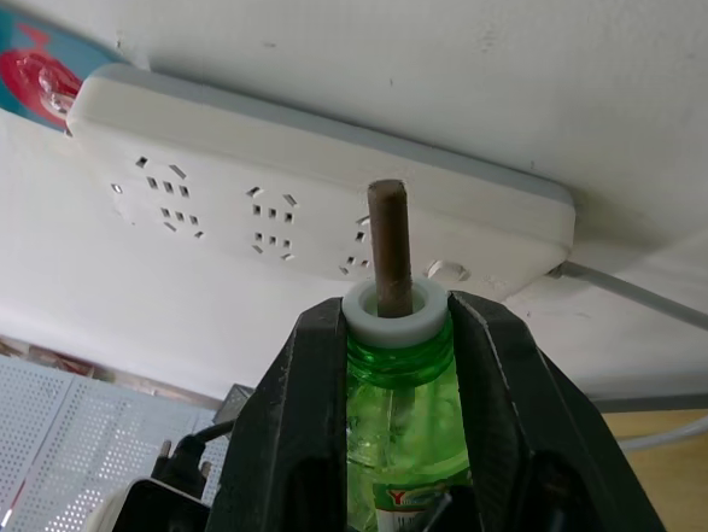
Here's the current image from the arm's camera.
I'd like the distance from the camera to the surface at (390, 21). No need to be exact.
About 14 centimeters
Which is at less depth: the surface at (309, 162) or the wick at (388, 243)?
The wick at (388, 243)
How far is the surface at (370, 363) from me, looking through this camera? No need to be exact.
About 9 centimeters
